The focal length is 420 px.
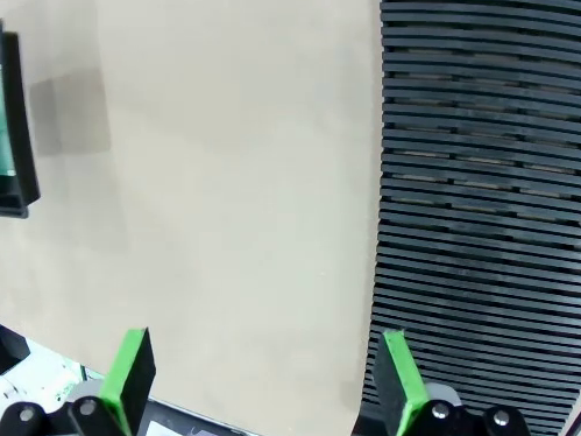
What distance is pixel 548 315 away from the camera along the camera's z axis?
243 millimetres

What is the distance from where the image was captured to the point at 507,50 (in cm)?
20.7

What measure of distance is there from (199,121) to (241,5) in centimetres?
10.2

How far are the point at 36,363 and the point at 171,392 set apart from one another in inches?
22.02

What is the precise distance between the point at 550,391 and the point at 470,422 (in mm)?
234

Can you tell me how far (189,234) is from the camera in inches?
14.83

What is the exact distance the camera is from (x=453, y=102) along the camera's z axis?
9.17 inches

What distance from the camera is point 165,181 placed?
14.49 inches

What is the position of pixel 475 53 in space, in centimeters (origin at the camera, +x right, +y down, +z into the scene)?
(11.1, -9.7, 21.8)

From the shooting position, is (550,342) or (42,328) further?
(42,328)

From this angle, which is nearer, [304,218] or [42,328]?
[304,218]

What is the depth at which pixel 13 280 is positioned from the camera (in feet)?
1.875

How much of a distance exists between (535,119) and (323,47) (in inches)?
5.85

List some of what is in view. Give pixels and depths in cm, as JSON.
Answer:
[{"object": "long black slotted rack", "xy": [504, 168], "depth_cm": 23.1}]

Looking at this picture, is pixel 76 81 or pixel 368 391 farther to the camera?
pixel 76 81

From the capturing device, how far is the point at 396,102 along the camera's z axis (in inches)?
9.81

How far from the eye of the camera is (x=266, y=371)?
394mm

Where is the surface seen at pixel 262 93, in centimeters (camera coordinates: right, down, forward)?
(-2.0, -9.3, 30.4)
